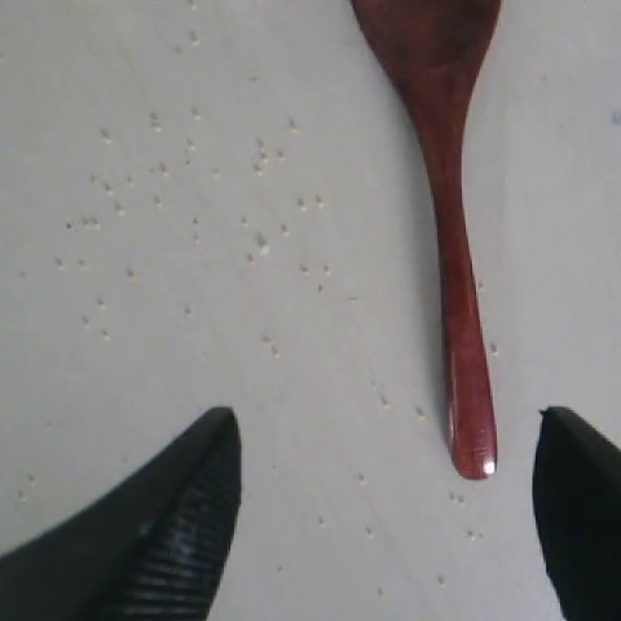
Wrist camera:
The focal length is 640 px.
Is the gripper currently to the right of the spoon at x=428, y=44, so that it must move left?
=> No.
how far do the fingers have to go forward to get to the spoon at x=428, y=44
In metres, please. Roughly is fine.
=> Close to 0.08 metres.
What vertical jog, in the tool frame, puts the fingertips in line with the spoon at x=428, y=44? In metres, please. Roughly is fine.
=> You'd move 0.07 metres up.
